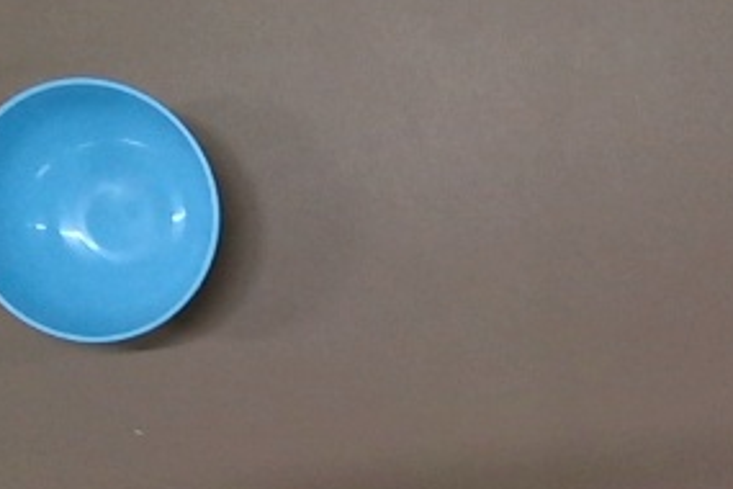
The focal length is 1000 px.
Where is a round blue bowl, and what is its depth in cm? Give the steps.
Location: (86, 189)
Edges: (90, 78), (90, 341)
Apparent size = 341 - 78 = 263 px
Real size ≈ 13.6 cm
Depth = focal length · real size / apparent size = 1000 · 13.6 / 263 = 51.7 cm
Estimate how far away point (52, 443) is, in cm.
58.1
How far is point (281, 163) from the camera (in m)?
0.561
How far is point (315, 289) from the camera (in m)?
0.571
